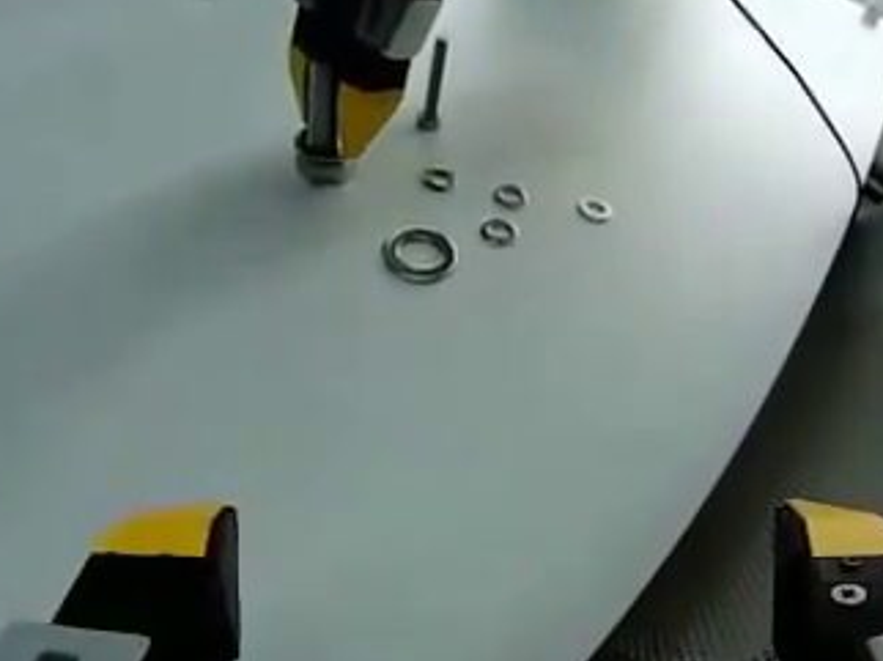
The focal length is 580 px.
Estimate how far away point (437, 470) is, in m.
0.199
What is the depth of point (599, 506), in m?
0.199
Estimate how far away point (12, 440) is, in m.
0.159
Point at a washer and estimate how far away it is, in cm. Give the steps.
Pixel: (407, 237)
Opposite edges: (387, 263), (454, 246)
Apparent span = √((454 − 387)² + (263 − 246)²) = 69 px
Actual span ≈ 3.4 cm
Distance from the camera = focal length × actual span ÷ apparent span = 580 × 3.4 ÷ 69 = 28.6 cm
